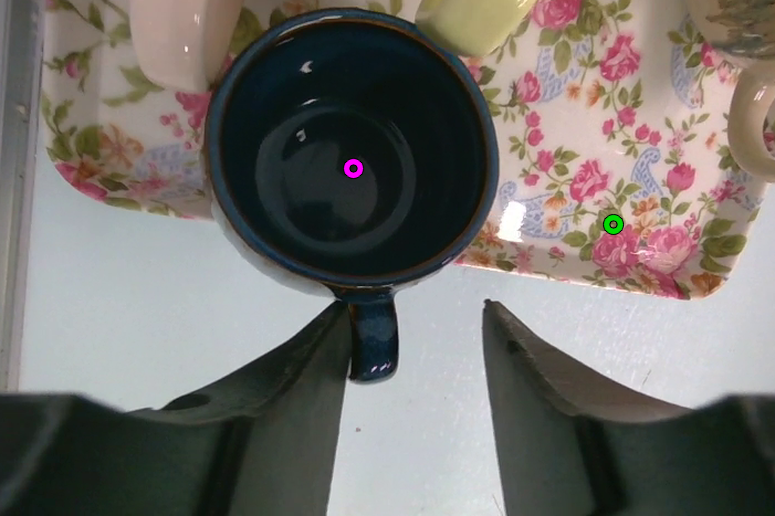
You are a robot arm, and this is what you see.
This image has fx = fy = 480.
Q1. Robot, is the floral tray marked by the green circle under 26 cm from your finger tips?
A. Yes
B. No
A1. A

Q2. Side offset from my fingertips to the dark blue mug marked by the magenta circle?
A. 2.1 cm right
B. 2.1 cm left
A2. B

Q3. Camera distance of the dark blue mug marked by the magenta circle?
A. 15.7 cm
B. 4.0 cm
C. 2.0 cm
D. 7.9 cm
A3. A

